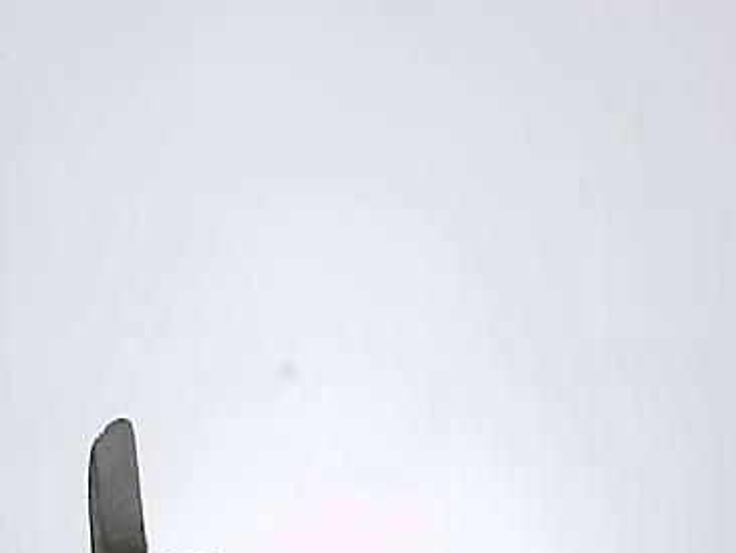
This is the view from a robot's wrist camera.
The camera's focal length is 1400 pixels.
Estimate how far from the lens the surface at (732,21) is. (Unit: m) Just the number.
0.358

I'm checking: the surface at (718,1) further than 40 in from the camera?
no

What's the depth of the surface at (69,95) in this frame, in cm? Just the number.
34.8

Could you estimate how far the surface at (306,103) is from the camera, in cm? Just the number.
34.6

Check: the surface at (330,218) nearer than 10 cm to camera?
no

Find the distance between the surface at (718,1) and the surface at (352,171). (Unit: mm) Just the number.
115

